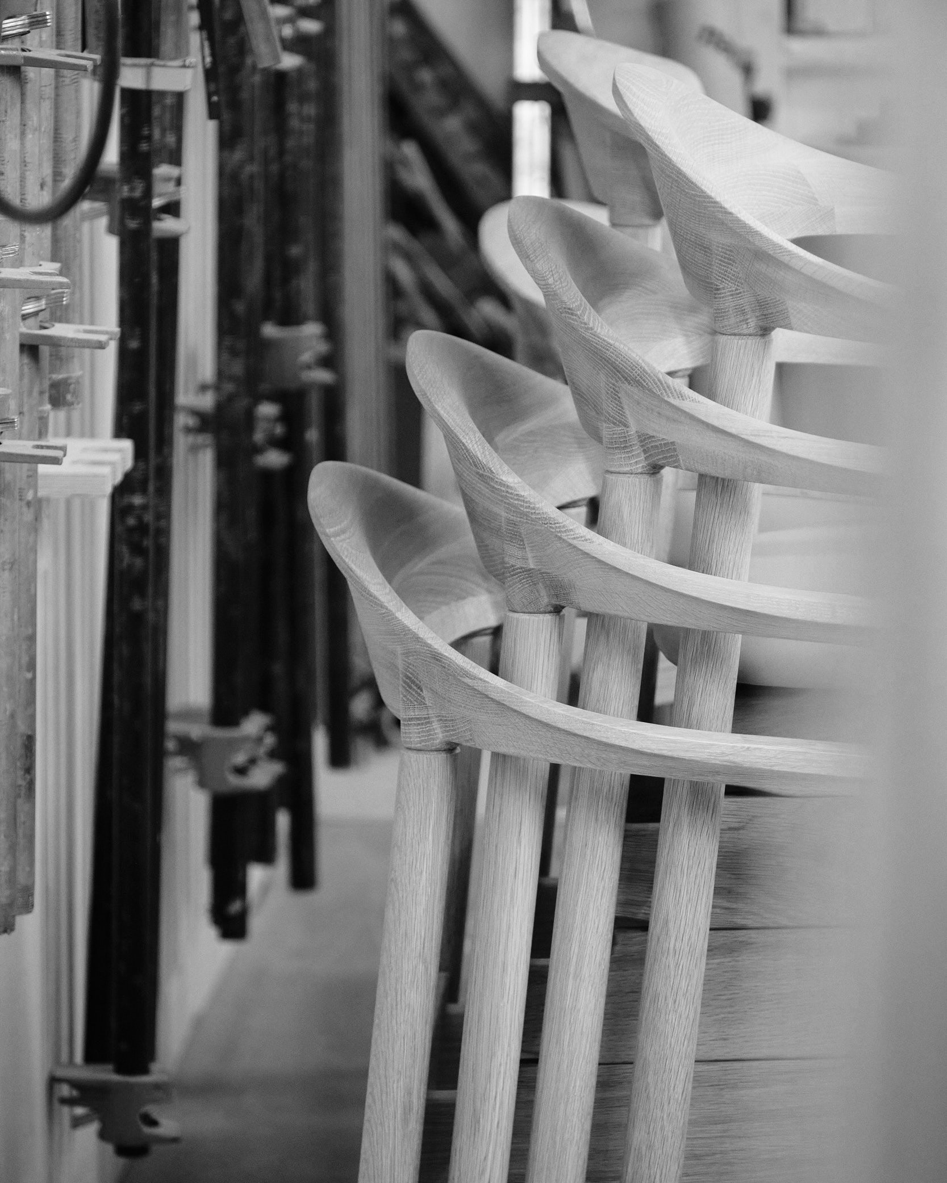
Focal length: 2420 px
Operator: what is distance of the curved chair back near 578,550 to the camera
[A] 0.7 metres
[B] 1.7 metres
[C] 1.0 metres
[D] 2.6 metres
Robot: [B]
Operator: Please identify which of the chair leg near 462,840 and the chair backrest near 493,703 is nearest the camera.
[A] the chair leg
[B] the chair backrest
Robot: [B]
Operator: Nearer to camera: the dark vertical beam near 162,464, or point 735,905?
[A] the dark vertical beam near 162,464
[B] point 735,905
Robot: [B]
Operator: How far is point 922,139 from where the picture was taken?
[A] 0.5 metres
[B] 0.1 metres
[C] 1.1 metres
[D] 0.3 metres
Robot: [C]
